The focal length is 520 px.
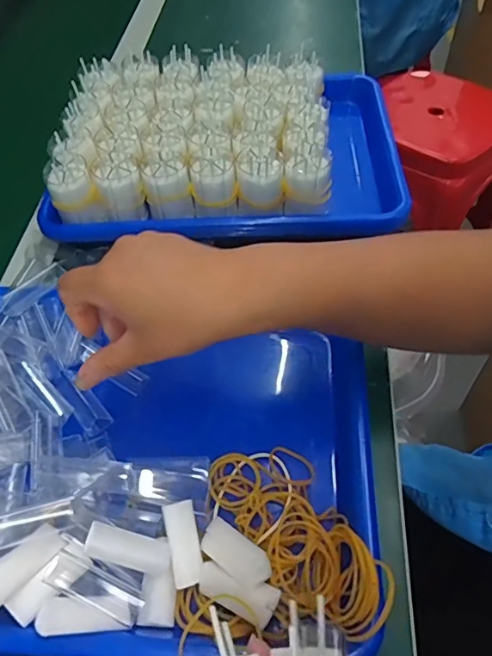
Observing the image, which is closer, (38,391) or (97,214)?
(38,391)

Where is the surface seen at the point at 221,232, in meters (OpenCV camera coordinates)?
(-0.022, -0.083, 0.456)

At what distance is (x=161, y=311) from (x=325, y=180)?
0.692 feet

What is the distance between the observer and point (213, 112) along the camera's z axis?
0.480 meters

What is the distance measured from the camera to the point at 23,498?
313mm

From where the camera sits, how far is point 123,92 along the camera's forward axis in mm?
501

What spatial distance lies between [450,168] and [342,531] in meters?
0.867

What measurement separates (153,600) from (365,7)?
1.660 metres

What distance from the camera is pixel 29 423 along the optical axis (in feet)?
1.137

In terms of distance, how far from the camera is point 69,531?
297 mm

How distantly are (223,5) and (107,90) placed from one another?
0.357 m

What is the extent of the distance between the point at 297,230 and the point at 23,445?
0.896ft

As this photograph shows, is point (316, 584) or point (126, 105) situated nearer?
point (316, 584)

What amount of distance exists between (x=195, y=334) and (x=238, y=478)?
4.21 inches

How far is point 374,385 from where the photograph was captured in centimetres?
38.6

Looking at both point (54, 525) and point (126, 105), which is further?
point (126, 105)

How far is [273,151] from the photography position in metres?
0.448

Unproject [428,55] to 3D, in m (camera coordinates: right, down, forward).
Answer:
(0.623, -0.928, 1.771)

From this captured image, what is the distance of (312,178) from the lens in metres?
0.428

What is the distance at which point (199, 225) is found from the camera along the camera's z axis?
452mm

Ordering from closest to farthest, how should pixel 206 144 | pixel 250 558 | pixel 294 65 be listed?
pixel 250 558 → pixel 206 144 → pixel 294 65

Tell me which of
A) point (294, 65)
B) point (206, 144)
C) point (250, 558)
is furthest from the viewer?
point (294, 65)

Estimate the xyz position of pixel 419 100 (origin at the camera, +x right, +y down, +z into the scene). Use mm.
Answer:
(369, -484, 1106)
